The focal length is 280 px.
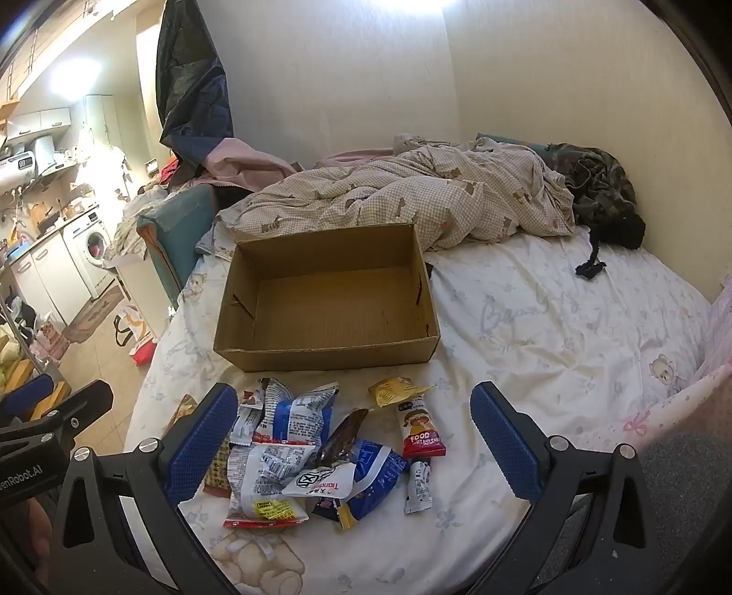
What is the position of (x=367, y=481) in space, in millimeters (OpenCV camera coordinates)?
(11, 158, 216)

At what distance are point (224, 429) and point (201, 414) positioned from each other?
0.55 inches

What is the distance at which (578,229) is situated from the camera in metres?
0.629

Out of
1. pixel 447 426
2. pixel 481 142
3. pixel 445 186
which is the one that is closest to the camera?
pixel 447 426

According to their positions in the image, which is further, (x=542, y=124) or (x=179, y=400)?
(x=542, y=124)

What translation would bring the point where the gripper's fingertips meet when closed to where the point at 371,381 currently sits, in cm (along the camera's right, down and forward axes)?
(2.1, 6.7, 23.9)

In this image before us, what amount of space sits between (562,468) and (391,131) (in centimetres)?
192.4

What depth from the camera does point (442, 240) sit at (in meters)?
0.611

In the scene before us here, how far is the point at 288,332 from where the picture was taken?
43.5 centimetres

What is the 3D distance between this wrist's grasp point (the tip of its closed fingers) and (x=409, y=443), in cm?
18.0

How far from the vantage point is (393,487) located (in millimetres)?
242

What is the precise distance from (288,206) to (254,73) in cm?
126.9

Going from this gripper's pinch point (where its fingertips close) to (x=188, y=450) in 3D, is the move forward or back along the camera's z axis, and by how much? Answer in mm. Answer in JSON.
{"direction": "back", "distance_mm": 62}

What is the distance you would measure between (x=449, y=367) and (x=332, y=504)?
0.753 ft

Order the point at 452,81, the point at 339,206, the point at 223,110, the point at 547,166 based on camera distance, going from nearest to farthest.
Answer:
the point at 339,206 → the point at 547,166 → the point at 223,110 → the point at 452,81

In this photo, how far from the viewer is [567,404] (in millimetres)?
259

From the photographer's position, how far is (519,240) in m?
0.617

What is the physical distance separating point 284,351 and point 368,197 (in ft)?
1.807

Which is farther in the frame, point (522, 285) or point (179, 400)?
point (522, 285)

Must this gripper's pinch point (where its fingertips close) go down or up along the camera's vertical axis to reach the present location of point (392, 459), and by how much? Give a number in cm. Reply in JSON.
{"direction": "down", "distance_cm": 11.7}

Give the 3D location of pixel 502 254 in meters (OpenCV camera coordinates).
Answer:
(0.336, -0.114, 0.573)

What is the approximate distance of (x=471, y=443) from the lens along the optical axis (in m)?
0.264

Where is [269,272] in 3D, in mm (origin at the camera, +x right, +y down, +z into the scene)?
(-150, -56, 479)

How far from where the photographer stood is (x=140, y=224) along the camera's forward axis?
1.724 ft

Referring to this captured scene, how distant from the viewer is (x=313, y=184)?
82.1 cm

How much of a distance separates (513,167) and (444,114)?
4.240 feet
